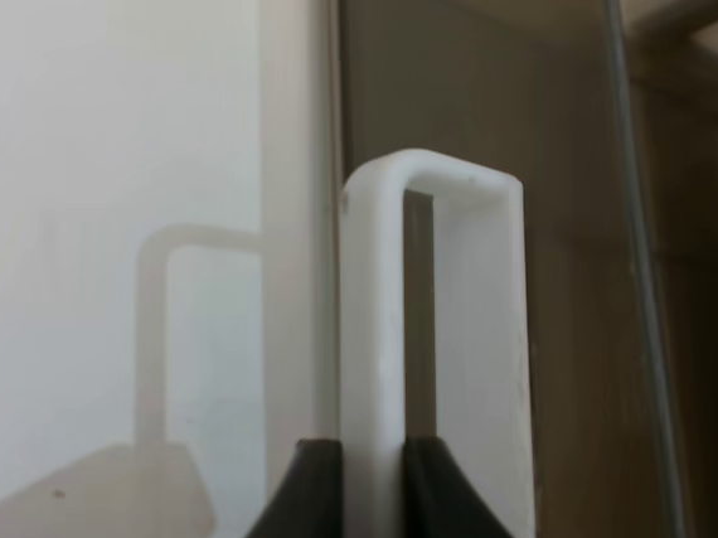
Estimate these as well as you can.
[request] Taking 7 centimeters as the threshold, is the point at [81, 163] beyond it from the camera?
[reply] Yes.
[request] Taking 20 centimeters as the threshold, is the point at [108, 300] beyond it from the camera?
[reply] No.
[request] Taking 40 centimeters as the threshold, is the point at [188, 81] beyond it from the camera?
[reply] No.
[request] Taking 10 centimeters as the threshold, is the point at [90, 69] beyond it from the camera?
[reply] Yes.
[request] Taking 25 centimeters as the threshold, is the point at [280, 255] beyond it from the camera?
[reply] No.
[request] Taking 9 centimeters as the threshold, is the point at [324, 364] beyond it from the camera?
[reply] Yes.
